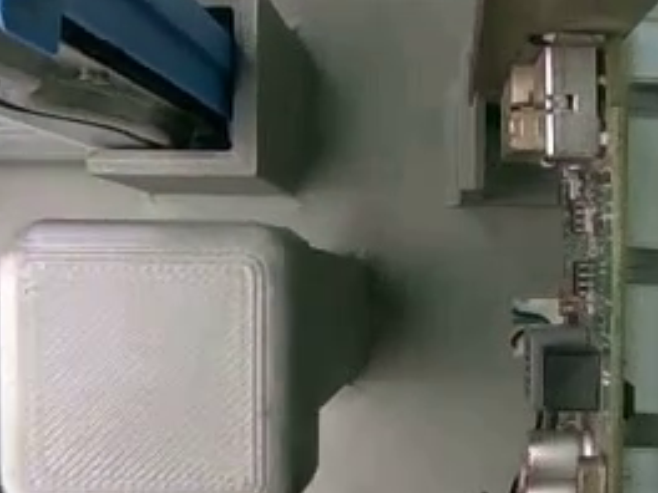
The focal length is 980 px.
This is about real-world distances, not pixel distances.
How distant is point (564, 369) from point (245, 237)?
0.188ft

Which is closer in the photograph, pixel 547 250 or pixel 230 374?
pixel 230 374

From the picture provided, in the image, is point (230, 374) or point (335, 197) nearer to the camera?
point (230, 374)

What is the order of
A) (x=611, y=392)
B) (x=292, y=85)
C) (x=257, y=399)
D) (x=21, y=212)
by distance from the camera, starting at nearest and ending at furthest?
1. (x=257, y=399)
2. (x=611, y=392)
3. (x=292, y=85)
4. (x=21, y=212)

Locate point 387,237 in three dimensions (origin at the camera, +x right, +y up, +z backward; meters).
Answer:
(0.014, 0.002, -0.233)

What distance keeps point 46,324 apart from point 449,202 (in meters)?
0.147

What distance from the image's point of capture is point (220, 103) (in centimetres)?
19.2

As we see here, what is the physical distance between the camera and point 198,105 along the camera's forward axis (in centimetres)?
18.3

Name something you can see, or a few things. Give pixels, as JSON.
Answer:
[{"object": "gpu", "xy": [599, 332]}]

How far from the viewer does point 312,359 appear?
102mm

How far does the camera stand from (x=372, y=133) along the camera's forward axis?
0.768ft

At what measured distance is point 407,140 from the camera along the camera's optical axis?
233 mm

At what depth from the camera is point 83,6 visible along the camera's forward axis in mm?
127

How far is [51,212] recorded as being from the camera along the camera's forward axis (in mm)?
242

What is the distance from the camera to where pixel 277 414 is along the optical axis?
9.3cm

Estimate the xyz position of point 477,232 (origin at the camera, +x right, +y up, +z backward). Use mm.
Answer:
(35, 3, -230)

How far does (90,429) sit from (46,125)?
0.287 ft

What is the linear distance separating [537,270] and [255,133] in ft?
0.247
